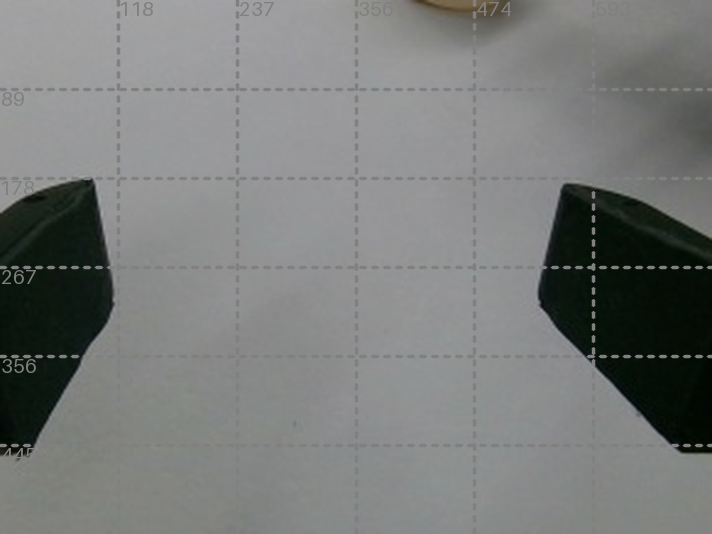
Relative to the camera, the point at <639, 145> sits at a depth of 14 inches.
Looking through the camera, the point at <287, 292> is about 10 inches away.
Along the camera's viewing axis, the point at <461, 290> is 10 inches out.
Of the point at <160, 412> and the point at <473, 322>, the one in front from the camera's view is the point at <160, 412>.
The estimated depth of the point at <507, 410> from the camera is 9 inches.
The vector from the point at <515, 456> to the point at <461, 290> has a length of 3 inches.
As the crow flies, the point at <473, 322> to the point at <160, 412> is 6 inches.
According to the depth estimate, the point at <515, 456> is 9 inches from the camera.
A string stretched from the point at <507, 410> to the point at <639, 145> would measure 8 inches.
